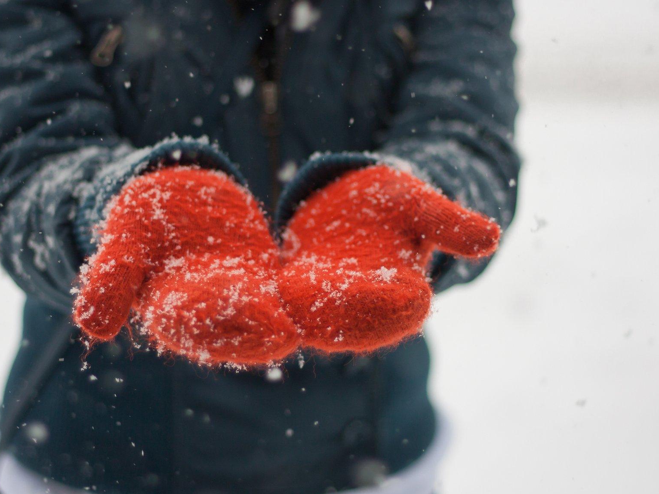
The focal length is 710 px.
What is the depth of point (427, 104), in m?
0.639
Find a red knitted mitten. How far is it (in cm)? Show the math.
Pixel: (189, 271)
Endpoints: (107, 216), (296, 345)
Size in pixels = sqrt((296 - 107)**2 + (345 - 216)**2) = 229 px
Real size ~ 14.5 cm
Distance = focal length * real size / size in pixels = 710 * 14.5 / 229 = 45.0 cm
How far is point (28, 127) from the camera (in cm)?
56.9
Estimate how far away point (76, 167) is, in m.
0.548
